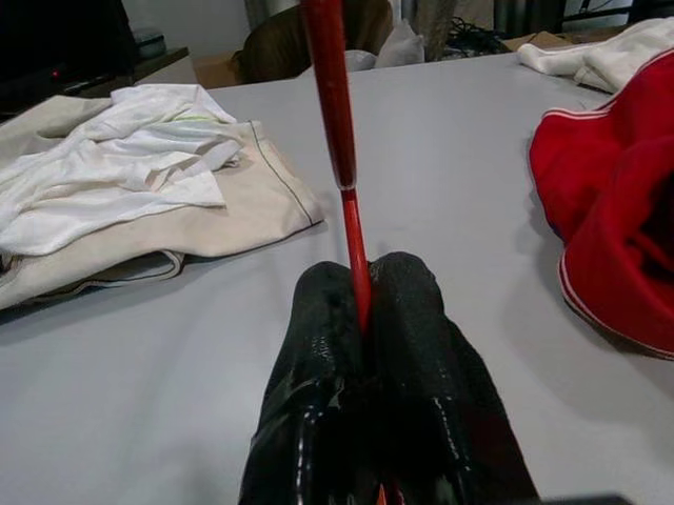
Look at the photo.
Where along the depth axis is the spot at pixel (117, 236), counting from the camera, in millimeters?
about 256 mm
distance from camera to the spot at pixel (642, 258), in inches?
about 7.7 in
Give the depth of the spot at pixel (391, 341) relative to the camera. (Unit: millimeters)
about 66 mm
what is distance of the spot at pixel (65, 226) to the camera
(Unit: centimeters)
about 25.4 cm
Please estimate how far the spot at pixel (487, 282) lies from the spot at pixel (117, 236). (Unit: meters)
about 0.215 m
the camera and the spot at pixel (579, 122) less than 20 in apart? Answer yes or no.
yes
